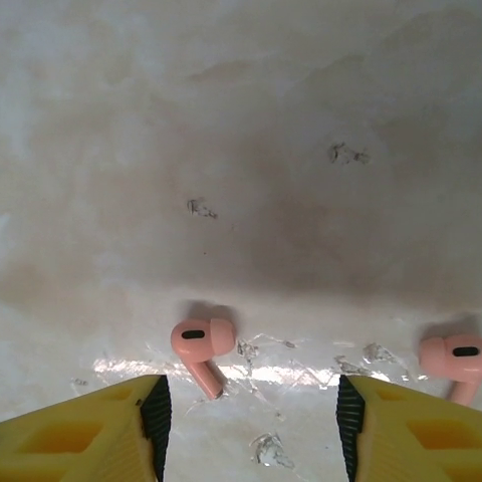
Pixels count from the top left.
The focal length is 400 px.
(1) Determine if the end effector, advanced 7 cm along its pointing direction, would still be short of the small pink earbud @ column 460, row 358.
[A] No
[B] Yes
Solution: A
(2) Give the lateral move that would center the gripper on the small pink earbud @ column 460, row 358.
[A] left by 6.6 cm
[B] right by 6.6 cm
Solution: B
